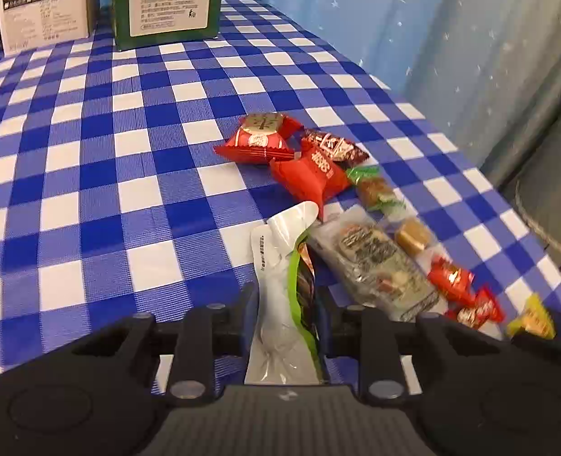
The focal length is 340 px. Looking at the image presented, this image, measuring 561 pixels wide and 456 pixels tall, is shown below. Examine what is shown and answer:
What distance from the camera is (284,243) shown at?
0.509ft

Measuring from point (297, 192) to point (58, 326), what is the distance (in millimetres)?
156

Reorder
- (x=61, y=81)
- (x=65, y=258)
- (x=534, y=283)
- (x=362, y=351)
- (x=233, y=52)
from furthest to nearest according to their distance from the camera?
(x=233, y=52) → (x=61, y=81) → (x=534, y=283) → (x=65, y=258) → (x=362, y=351)

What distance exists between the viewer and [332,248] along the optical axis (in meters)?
0.179

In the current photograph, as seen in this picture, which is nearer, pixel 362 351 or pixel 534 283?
pixel 362 351

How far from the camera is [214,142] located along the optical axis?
0.244 metres

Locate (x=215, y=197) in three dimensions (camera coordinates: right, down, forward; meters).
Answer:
(-0.041, -0.019, 0.212)

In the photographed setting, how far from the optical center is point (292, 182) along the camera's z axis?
7.92 inches

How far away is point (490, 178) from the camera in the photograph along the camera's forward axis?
3.505 feet

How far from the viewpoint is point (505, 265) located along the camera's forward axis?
8.56 inches

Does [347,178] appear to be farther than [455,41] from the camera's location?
No

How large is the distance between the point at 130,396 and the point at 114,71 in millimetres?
328

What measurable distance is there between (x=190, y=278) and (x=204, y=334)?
0.310 ft

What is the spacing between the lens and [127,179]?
0.208 metres

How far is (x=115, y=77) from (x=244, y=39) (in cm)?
17.6

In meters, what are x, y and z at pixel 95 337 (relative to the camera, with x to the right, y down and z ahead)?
(-0.050, 0.030, 0.079)

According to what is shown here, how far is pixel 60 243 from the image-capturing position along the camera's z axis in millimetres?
169

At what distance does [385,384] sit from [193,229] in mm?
154

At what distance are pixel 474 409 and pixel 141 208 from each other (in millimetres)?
196

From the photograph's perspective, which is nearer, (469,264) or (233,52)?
(469,264)

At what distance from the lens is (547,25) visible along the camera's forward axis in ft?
1.885

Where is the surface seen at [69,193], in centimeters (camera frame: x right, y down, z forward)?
(-14.0, -2.1, 19.2)

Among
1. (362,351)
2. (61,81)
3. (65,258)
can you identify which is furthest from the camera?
(61,81)
